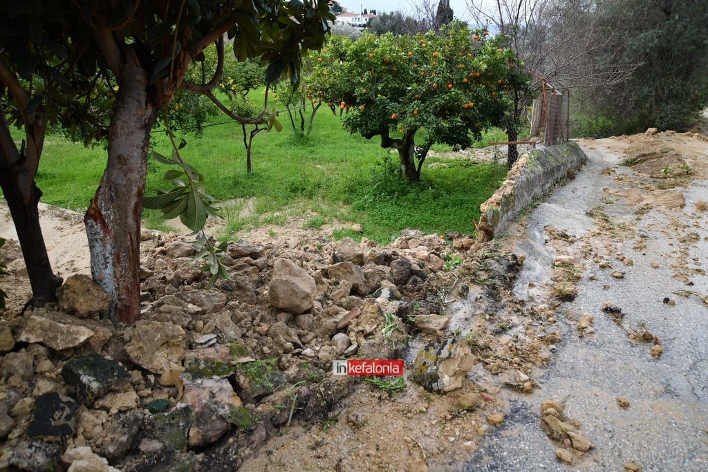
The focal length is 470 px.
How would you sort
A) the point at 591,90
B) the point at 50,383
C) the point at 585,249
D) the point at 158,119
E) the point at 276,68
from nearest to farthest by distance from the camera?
the point at 50,383
the point at 276,68
the point at 585,249
the point at 158,119
the point at 591,90

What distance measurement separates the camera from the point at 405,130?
829 centimetres

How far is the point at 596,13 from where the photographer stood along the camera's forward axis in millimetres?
14055

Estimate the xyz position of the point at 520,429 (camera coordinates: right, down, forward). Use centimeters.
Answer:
(93, 109, 261)

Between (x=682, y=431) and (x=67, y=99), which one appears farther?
(x=67, y=99)

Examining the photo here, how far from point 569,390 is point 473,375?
583mm

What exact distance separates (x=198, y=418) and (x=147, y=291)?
1344 millimetres

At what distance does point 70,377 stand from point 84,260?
10.8 ft

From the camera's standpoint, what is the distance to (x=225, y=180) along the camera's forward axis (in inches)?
424

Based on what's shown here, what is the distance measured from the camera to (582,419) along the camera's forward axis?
2.68 meters

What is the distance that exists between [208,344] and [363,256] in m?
2.09

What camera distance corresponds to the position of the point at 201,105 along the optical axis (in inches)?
407

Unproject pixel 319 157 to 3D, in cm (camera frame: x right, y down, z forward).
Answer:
(-95, -214, 1266)

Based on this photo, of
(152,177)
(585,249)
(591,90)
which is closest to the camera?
(585,249)

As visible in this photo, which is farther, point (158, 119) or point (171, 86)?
point (158, 119)

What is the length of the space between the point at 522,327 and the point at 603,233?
245 centimetres

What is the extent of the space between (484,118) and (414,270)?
16.6ft

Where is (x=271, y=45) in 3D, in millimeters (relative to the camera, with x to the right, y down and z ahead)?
(-550, -1270, 3096)

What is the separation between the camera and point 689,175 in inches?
290

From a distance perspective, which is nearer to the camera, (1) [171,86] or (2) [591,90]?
(1) [171,86]

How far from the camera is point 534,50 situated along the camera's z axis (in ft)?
34.7

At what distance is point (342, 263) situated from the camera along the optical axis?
4074 millimetres

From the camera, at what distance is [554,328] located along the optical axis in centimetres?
357
